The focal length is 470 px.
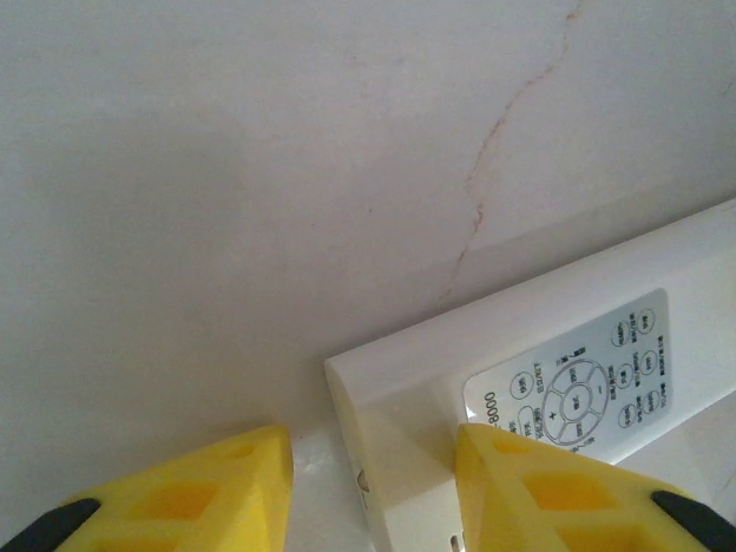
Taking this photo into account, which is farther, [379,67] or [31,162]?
[379,67]

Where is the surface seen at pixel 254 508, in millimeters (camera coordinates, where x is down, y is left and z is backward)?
(34, 17, -67)

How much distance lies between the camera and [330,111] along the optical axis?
0.088 meters

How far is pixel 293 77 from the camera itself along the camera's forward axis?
8.4cm

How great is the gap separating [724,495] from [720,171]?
0.395 feet

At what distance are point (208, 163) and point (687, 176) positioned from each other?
0.432 ft

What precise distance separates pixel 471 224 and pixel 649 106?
64 mm

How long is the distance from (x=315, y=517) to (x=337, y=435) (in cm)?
1.9

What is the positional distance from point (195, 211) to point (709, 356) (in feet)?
0.435

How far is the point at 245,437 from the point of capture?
3.29 inches

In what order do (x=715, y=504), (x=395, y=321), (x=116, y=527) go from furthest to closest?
(x=715, y=504) → (x=395, y=321) → (x=116, y=527)

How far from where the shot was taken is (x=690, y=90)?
12.8 centimetres

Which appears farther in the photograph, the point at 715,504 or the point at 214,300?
the point at 715,504

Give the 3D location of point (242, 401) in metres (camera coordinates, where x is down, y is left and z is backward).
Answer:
(0.025, 0.025, -0.090)

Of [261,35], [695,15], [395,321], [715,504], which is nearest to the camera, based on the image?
[261,35]

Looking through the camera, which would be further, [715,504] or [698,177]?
[715,504]

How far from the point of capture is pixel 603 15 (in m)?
0.111

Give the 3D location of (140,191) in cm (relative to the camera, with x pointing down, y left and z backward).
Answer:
(-1.4, 3.8, -7.7)

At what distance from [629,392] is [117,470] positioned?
0.368 feet

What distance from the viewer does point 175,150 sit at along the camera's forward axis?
0.078 metres

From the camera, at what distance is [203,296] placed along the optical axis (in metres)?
0.084

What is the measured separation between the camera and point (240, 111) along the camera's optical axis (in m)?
0.081

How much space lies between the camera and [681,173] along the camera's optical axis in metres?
0.132
